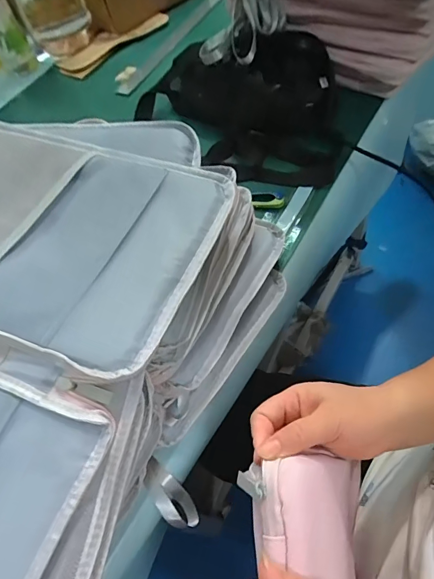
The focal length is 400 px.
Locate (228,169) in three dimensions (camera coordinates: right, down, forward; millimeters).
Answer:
(17, -125, 453)

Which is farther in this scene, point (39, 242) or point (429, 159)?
point (429, 159)

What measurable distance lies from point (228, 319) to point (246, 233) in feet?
0.312

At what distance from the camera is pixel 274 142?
0.580 m

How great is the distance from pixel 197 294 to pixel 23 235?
16.3 cm

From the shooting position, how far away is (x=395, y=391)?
0.304 meters

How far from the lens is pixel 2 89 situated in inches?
31.47

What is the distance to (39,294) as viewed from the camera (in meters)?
0.350

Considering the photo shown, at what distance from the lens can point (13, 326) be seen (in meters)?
0.331

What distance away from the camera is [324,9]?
0.593 metres

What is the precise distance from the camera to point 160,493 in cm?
36.0

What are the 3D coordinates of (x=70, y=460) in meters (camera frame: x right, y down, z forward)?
(-0.100, 0.121, 0.281)

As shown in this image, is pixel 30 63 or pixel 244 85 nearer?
pixel 244 85

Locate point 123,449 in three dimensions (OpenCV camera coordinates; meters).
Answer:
(-0.068, 0.122, 0.297)

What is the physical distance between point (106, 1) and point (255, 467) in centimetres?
83.3

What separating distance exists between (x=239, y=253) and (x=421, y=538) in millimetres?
324

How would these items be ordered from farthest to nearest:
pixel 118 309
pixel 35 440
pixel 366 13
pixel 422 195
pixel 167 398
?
pixel 422 195
pixel 366 13
pixel 167 398
pixel 118 309
pixel 35 440

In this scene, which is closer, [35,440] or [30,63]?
[35,440]

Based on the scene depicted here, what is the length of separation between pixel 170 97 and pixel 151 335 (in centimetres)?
48.8

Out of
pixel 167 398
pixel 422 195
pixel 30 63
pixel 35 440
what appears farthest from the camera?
pixel 422 195

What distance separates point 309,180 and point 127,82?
39.9 centimetres

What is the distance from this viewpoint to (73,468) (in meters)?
0.278

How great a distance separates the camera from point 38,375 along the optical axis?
312 millimetres
